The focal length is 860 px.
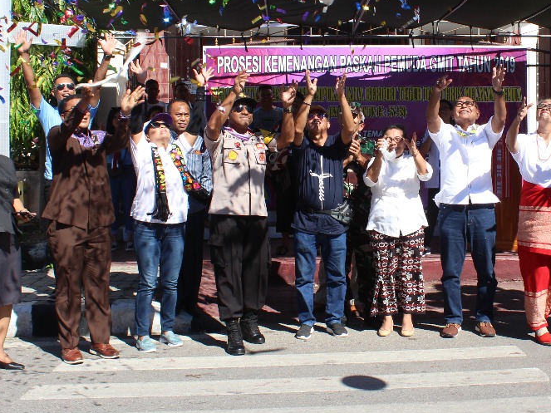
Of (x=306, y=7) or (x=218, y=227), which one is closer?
(x=218, y=227)

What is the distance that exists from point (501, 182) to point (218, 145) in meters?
4.58

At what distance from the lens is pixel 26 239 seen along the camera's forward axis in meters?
11.0

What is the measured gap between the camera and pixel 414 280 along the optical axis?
7198 millimetres

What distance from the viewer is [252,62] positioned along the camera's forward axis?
1059 centimetres

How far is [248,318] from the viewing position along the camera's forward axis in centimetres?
708

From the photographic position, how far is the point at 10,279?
6553mm

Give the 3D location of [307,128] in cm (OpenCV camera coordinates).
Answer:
(26, -66, 726)

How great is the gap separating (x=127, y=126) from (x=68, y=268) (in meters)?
1.15

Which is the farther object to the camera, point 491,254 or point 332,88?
point 332,88

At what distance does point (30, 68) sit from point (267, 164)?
2.12 m

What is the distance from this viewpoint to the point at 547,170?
22.2ft

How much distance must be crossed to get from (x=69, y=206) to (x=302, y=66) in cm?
465

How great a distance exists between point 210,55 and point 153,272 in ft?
14.0

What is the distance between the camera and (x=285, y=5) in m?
10.3

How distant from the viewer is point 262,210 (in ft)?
22.9

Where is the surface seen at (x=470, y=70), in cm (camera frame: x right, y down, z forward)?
(238, -166, 1033)

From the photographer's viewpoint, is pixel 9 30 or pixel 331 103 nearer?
pixel 9 30

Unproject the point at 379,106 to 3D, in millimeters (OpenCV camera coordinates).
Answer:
(1281, -1233, 10598)

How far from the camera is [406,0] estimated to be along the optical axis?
1001 centimetres

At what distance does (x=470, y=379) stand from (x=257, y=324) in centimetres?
203

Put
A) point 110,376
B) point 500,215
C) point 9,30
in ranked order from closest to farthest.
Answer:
1. point 110,376
2. point 9,30
3. point 500,215

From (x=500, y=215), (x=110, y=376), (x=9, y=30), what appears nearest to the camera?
(x=110, y=376)
